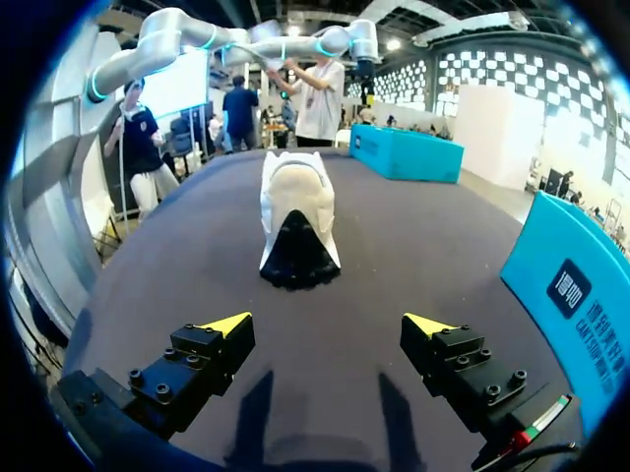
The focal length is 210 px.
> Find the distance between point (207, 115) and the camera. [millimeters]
3544 millimeters
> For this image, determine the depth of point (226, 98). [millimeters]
2151 millimeters
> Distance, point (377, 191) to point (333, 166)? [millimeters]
241 millimeters
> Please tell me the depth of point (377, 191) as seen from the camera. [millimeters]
473 millimeters
